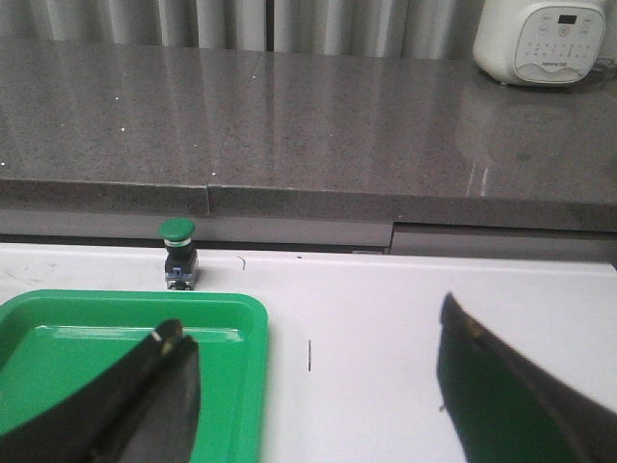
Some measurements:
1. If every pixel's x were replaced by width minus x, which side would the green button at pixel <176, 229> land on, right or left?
right
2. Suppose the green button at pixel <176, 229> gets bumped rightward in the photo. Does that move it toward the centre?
yes
